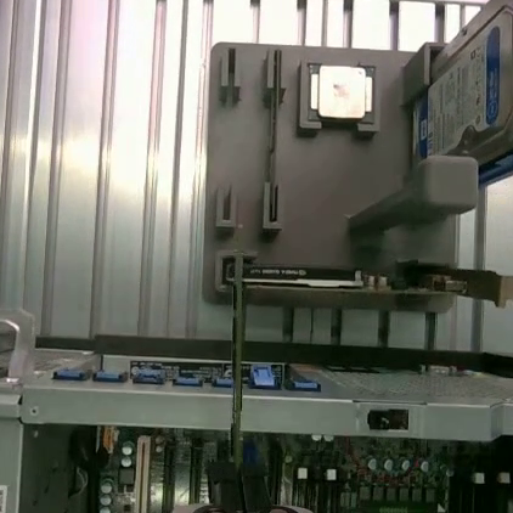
- I'd like to know which is nearer the camera: the hard drive or the square silver processor. Tell me briefly.
- The hard drive.
- Edge to edge, how wide is the square silver processor in cm? Tell me briefly.
- Just about 3.9 cm.
